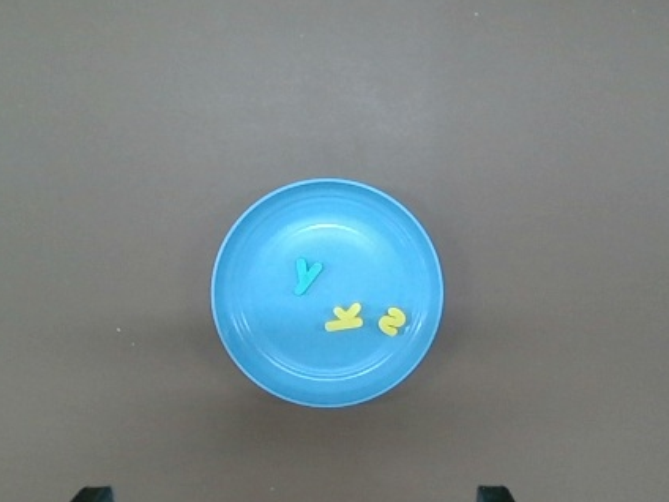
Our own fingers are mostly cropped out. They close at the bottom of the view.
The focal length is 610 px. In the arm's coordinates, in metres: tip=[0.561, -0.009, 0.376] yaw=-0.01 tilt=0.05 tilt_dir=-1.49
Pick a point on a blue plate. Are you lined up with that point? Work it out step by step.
Blue plate: at (325, 273)
Spot straight below the gripper: (322, 280)
Offset right in the picture ≈ 0.002 m
Offset up in the picture ≈ 0.006 m
Picture right, in the arm's axes = (cos(yaw), sin(yaw)) = (cos(-0.01), sin(-0.01)) = (1.000, -0.010)
Picture up, in the arm's axes = (-sin(yaw), cos(yaw)) = (0.010, 1.000)
Move = offset right * picture right + offset up * picture up = 0.002 * (1.000, -0.010) + 0.006 * (0.010, 1.000) = (0.002, 0.006) m
Goal = tip + move = (0.561, -0.009) + (0.002, 0.006) = (0.563, -0.003) m
Distance to move = sqrt(0.002^2 + 0.006^2) = 0.006 m
Lined up (within 0.02 m)? 0.006 < 0.02, so yes
